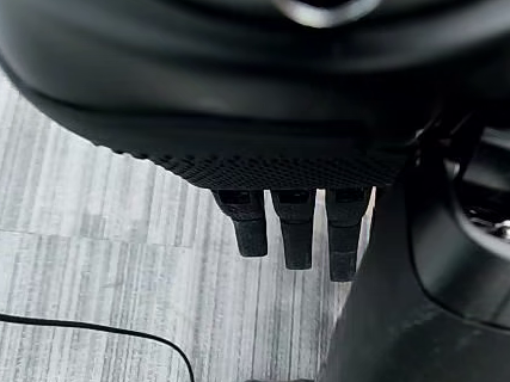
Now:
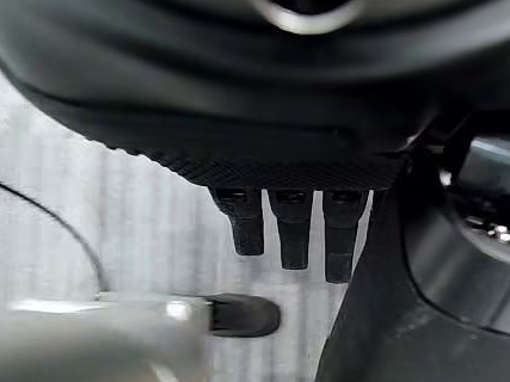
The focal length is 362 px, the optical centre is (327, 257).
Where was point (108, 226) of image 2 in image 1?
[203, 319]
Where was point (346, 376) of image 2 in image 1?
on the gripper
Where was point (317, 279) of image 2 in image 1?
hidden
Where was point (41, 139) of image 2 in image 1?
[157, 244]
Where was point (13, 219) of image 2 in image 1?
[127, 311]
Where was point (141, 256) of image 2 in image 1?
[229, 347]
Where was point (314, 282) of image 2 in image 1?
hidden
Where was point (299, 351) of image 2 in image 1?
out of view
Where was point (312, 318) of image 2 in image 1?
out of view
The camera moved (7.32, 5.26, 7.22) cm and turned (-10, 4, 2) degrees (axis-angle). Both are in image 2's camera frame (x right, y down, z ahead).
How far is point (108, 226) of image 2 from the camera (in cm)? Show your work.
In image 1: (203, 319)
Lens distortion: small
Without the rotation = (203, 319) rotated by (10, -4, -2) degrees = (177, 261)
Parallax in x = 177 - 108 = 69 px
Pixels from centre = 177 - 327 = -150 px
Depth = (focal length * move right - pixels from centre * move ahead) / parallax = (362 * 7.32 - (-150) * 7.22) / 69 = (2649.84 - (-1083)) / 69 = 3732.84 / 69 = 54.1 cm
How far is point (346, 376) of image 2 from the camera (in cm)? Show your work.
In image 1: it moves with the camera, so can't triangulate
Depth by eye ~ 7.6 cm
